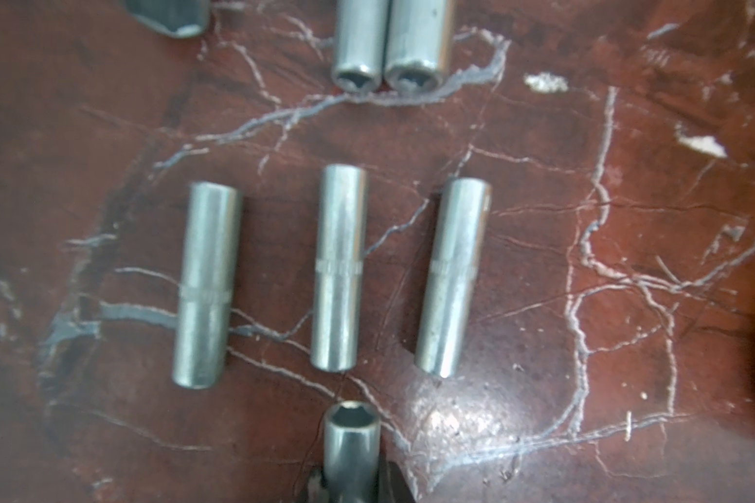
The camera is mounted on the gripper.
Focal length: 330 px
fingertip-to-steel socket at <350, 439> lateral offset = left 0.001 meters
